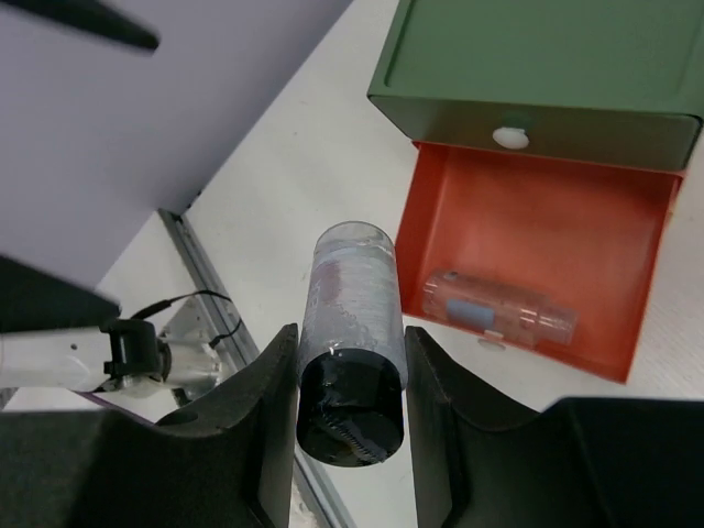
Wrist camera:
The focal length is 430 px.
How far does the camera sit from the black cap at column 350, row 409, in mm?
around 102 mm
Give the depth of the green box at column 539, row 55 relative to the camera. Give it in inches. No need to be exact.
around 9 in
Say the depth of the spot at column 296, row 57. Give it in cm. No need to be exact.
around 69 cm
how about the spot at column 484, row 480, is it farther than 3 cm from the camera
yes
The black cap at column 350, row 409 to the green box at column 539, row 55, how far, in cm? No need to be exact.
around 22 cm
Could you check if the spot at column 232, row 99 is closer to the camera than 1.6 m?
yes
